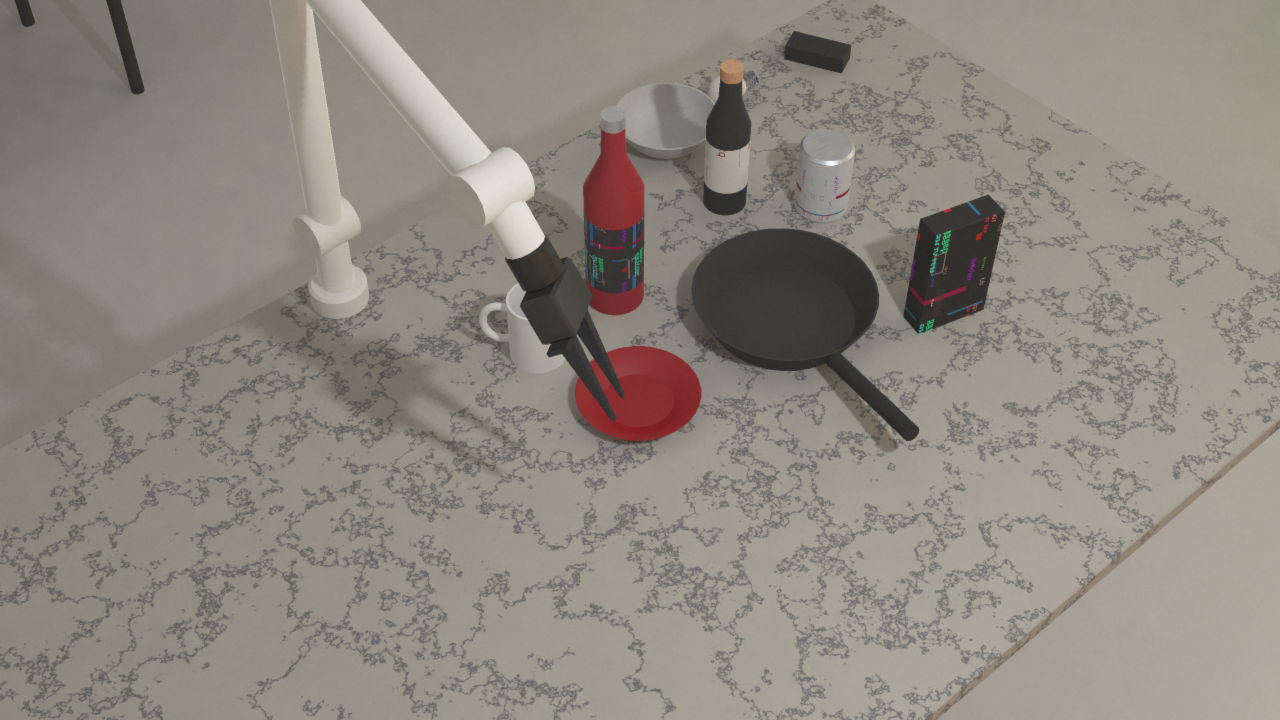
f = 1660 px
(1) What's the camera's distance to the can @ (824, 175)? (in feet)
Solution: 7.3 ft
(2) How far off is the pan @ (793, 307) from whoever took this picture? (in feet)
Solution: 7.1 ft
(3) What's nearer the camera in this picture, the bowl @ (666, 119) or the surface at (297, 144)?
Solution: the surface at (297, 144)
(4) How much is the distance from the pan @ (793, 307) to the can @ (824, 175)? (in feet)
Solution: 0.6 ft
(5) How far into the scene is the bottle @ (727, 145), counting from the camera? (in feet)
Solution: 7.2 ft
